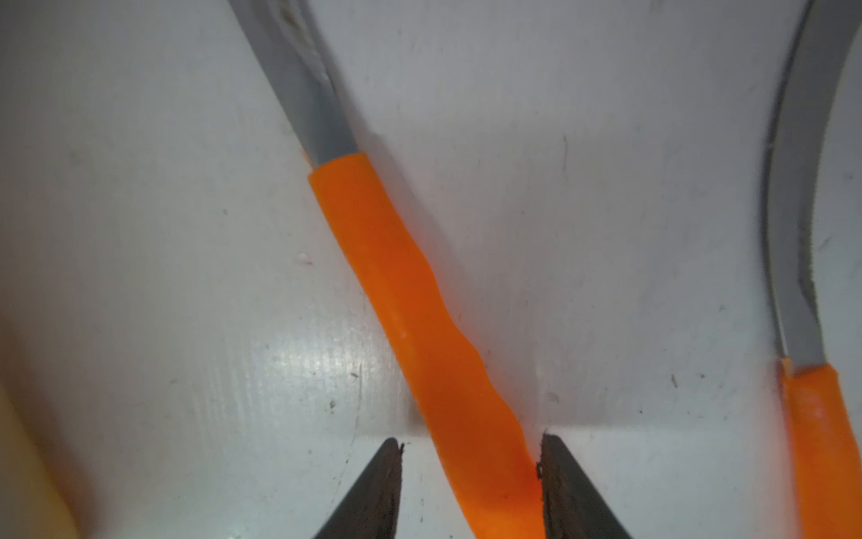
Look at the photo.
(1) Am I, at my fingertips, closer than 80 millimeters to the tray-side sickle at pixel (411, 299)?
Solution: Yes
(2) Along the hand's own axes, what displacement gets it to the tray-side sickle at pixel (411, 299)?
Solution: 12 millimeters left, 46 millimeters up, 9 millimeters forward
